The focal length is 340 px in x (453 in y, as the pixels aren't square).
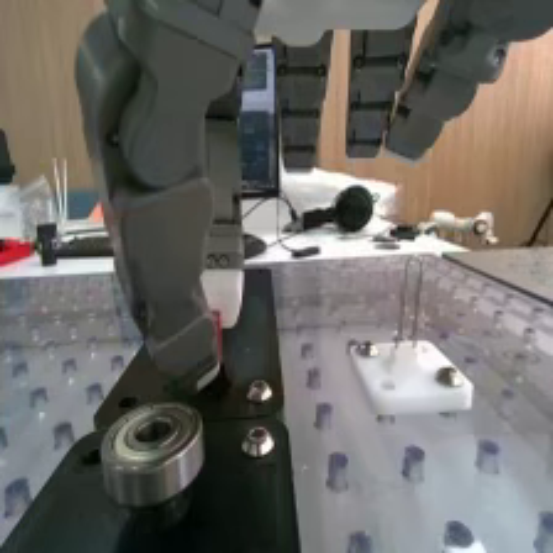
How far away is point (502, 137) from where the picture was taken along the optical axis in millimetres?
2567

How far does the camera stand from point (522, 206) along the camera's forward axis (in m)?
2.660

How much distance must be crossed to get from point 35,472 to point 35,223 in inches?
45.12

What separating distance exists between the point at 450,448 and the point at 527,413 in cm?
3.9

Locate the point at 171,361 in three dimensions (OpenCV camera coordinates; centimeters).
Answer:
(-3.1, 1.9, 9.6)

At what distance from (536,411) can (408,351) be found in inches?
1.89

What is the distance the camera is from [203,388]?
133 mm

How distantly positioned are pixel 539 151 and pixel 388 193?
2.309 meters

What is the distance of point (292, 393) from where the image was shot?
0.144 m

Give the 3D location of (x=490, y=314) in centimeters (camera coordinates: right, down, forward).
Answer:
(13.1, 1.9, 21.0)

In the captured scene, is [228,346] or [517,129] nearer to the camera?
[228,346]

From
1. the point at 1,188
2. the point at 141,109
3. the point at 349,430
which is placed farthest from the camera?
the point at 1,188

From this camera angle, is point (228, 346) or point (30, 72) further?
point (30, 72)

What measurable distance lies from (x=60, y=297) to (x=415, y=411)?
0.931ft

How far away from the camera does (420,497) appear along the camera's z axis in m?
0.095

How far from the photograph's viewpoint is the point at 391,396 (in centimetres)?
12.6

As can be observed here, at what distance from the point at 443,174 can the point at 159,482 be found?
113.72 inches

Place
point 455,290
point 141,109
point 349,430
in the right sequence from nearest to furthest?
point 141,109, point 349,430, point 455,290

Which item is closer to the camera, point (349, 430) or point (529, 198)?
point (349, 430)

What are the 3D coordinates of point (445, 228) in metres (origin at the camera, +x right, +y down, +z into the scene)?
(1.188, -0.254, 2.418)

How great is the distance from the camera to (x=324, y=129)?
2.447m

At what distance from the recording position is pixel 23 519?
83 mm

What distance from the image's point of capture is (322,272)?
0.314 meters
